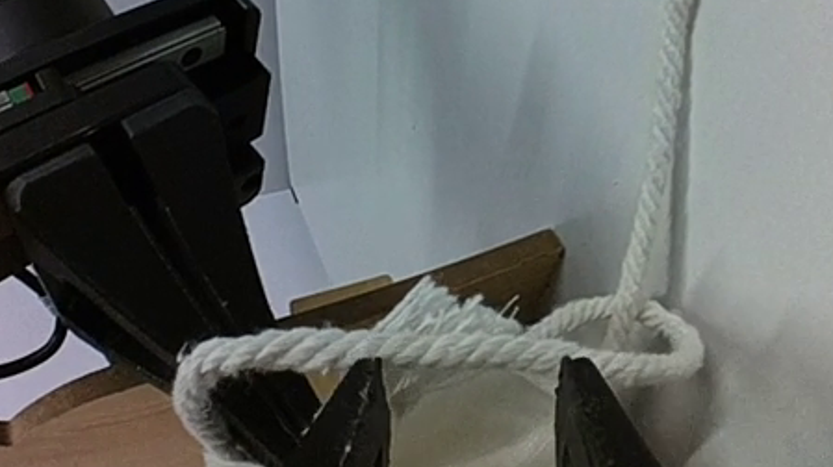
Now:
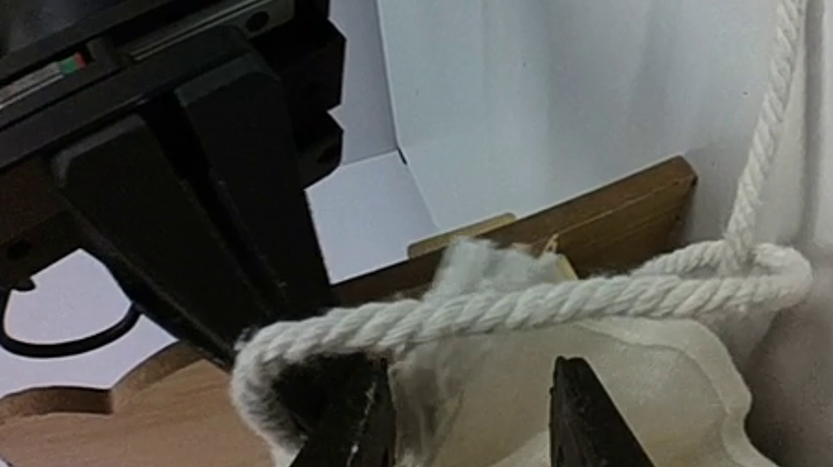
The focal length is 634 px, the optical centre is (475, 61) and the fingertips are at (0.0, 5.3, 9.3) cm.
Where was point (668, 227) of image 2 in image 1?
[539, 292]
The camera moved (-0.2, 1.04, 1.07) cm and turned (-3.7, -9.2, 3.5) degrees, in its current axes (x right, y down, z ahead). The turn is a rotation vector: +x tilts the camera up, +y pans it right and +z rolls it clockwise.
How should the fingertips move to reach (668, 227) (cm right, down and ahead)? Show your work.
In image 1: (539, 292)
Lens distortion: too large to triangulate
Depth by eye ≈ 20.0 cm
Right of the camera ≈ 6.5 cm
Down from the camera ≈ 5.5 cm
From the fingertips = (right, down, depth) − fingertips = (6.5, 5.5, 20.0) − (0.0, 5.3, 9.3) = (6.5, 0.2, 10.7) cm
Between the fingers? no
